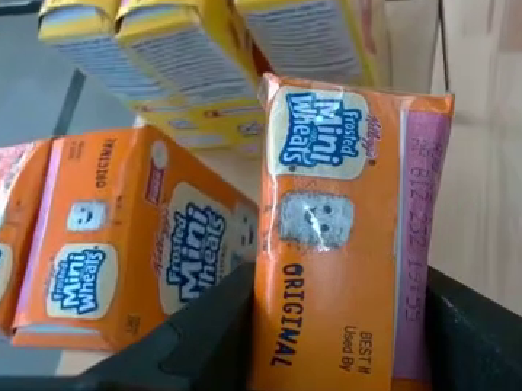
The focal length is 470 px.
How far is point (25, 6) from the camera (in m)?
2.291
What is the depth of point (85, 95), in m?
1.905
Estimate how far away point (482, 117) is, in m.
0.398
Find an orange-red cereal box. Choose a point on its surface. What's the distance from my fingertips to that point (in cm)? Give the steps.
Where the fingertips would meet: at (339, 285), depth: about 11.0 cm
Orange-red cereal box: at (355, 138), depth: about 9.6 cm
Ahead = object depth - fingertip depth = 9.6 - 11.0 = -1.4 cm
Right of the fingertips: about 0.2 cm
Down from the fingertips: about -3.2 cm
Distance = sqrt(ahead^2 + right^2 + down^2) = sqrt((-1.4)^2 + 0.2^2 + (-3.2)^2) = 3.5 cm
